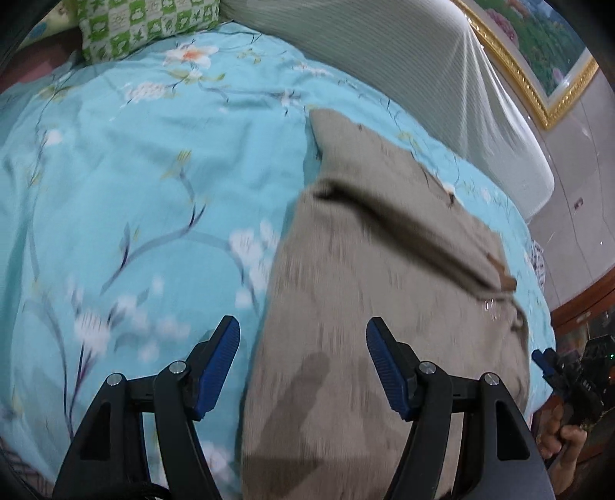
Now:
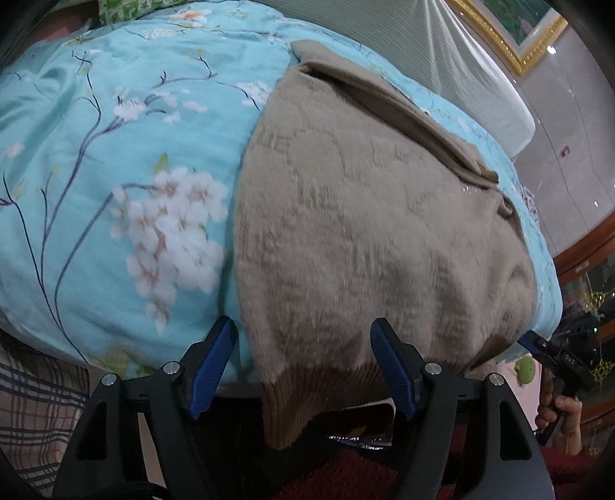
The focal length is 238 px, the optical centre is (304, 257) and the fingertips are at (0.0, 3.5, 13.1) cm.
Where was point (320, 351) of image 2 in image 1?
out of view
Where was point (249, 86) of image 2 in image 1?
[247, 242]
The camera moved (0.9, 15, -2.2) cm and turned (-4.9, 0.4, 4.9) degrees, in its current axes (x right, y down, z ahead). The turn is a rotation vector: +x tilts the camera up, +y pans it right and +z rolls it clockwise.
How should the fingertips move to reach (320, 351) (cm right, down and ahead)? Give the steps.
In image 1: out of view, so can't triangulate
Depth by eye ≈ 11.9 cm
Right of the camera ≈ 0.9 cm
Down from the camera ≈ 5.0 cm
From the fingertips = (right, down, depth) - fingertips = (0.9, 5.0, 11.9) - (0.0, 3.5, 13.1) = (0.9, 1.5, -1.2) cm
Between the fingers? maybe
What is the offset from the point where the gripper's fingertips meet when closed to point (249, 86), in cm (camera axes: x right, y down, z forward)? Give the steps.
In image 1: (247, 242)
Lens distortion: too large to triangulate
Depth by eye ≈ 17.8 cm
Right of the camera ≈ -5.2 cm
Down from the camera ≈ -16.3 cm
From the fingertips = (right, down, depth) - fingertips = (-5.2, -16.3, 17.8) - (0.0, 3.5, 13.1) = (-5.2, -19.8, 4.7) cm
Between the fingers? no
